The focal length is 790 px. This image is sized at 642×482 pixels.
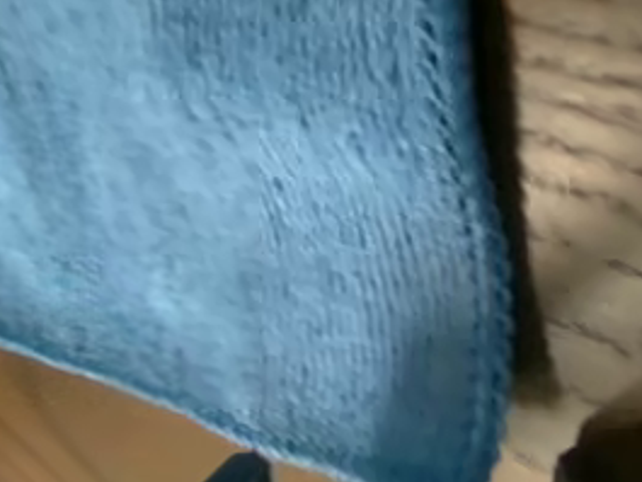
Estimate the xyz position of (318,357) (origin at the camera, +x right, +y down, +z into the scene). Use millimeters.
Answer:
(0, 17, 114)

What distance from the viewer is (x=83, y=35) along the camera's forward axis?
0.409 feet

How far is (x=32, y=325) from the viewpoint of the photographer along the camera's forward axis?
173 millimetres

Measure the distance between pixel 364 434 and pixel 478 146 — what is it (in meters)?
0.048

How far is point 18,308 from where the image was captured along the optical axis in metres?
0.175

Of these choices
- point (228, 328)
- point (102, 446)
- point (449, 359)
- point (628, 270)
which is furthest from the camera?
point (102, 446)

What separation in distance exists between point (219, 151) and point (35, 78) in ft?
0.154

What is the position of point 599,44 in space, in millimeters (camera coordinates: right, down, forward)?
(26, -18, 70)

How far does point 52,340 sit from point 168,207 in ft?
0.194

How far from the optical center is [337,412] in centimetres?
11.5

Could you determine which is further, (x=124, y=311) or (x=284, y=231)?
(x=124, y=311)

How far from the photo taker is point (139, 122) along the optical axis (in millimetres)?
123

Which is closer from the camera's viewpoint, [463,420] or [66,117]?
[463,420]

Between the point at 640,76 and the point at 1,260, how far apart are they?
14.4 centimetres

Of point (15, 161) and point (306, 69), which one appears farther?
point (15, 161)

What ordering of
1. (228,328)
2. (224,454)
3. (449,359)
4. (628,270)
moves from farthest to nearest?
(224,454), (228,328), (449,359), (628,270)

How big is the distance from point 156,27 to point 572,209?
64mm

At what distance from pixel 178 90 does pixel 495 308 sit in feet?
0.179

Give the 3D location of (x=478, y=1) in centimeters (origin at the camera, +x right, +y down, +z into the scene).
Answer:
(1.6, -2.4, 7.7)

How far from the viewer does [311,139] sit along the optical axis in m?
0.098

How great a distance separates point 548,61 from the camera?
74 mm

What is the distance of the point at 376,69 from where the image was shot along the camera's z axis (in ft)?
0.287

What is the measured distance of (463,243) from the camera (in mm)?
88
